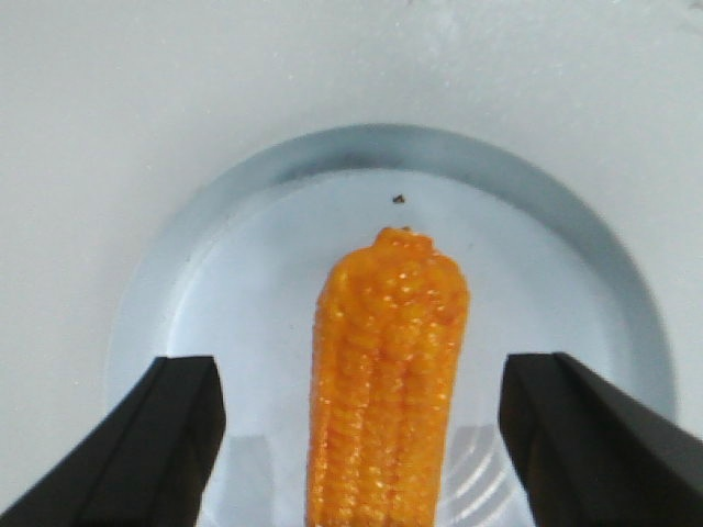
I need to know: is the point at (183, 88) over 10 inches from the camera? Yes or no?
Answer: no
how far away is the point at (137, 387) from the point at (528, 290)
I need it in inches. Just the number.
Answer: 5.1
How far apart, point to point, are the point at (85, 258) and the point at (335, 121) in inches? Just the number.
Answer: 4.2
